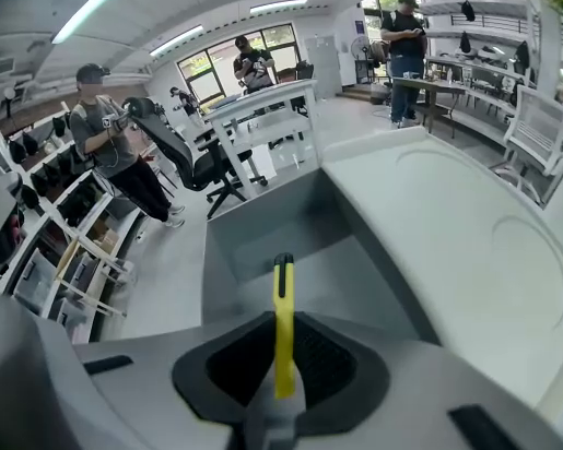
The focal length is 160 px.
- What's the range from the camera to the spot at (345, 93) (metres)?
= 3.731
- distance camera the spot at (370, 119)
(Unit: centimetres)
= 218.0
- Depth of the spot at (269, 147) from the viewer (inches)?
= 87.8
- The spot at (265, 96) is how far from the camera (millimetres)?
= 686
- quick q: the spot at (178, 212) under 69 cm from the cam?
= No.
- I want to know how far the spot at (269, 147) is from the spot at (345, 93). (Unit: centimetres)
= 359.7
